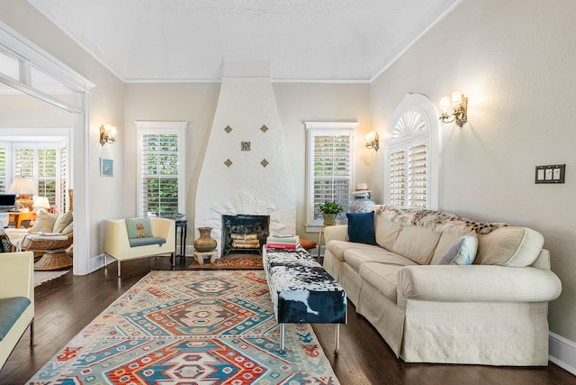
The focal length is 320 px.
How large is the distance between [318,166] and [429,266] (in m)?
3.87

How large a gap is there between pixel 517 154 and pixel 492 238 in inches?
31.9

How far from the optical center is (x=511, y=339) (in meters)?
2.34

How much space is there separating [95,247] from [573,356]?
224 inches

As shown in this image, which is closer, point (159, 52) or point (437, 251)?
point (437, 251)

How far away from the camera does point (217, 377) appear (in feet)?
7.01

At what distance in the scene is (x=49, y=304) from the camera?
11.4 feet

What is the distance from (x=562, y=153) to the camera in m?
2.38

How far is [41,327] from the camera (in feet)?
9.45

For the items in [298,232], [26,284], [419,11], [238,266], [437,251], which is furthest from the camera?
[298,232]

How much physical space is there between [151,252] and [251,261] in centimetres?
160

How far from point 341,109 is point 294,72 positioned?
111cm

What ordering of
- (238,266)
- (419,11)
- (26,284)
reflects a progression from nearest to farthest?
1. (26,284)
2. (419,11)
3. (238,266)

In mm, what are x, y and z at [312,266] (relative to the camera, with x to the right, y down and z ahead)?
(248, 738, 3199)

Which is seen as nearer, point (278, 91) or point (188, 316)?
point (188, 316)

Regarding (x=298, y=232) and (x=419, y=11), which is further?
(x=298, y=232)

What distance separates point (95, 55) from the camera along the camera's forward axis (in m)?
4.82

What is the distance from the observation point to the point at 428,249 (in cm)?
325

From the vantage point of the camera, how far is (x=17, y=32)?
3.29 meters

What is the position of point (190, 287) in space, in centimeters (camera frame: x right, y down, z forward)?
(-124, 120, 407)

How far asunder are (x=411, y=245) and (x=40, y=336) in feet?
11.9

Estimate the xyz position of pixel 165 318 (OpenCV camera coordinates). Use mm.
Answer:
(-1187, 1218, 3090)

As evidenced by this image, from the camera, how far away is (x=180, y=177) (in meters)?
6.03
